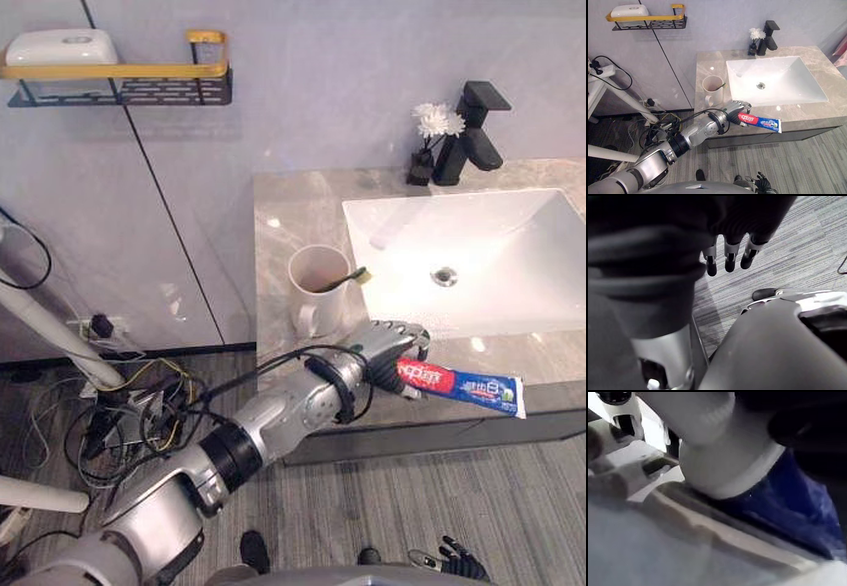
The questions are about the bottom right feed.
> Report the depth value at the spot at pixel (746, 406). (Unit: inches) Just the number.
3.1
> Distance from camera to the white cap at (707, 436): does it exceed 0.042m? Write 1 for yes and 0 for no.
1
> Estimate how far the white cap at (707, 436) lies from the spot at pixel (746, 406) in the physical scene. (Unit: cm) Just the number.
1.6
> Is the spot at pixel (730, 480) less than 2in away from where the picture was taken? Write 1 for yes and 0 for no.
0
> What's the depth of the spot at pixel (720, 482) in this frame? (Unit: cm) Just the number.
9.2
